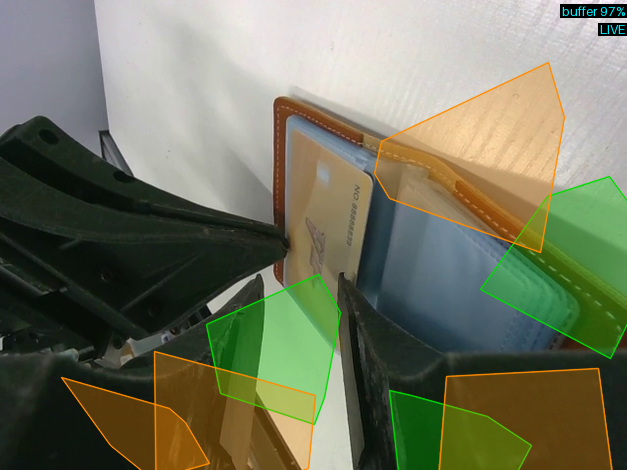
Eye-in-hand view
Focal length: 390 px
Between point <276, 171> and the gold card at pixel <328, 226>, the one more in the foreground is the gold card at pixel <328, 226>.
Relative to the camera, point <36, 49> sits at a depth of 48.4 cm.
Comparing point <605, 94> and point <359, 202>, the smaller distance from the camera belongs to point <605, 94>.
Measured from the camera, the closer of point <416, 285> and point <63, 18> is point <416, 285>.
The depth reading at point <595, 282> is 9.0 cm.
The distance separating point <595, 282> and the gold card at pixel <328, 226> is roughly 8.8 cm.
